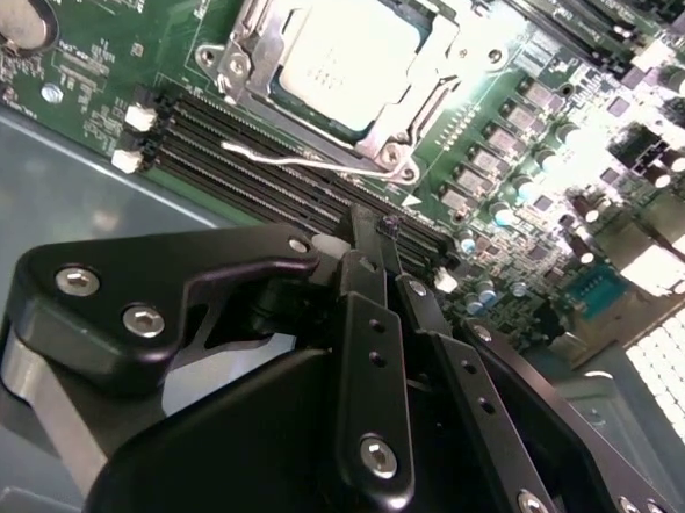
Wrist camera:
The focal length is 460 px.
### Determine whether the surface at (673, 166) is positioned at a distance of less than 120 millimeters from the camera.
No

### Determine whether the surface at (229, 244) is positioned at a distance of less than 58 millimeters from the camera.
No

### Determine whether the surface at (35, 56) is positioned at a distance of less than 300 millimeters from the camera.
Yes

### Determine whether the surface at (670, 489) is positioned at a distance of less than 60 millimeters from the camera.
No

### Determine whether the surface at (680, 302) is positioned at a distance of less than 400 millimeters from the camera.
Yes

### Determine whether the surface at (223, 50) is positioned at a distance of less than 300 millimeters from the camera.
Yes

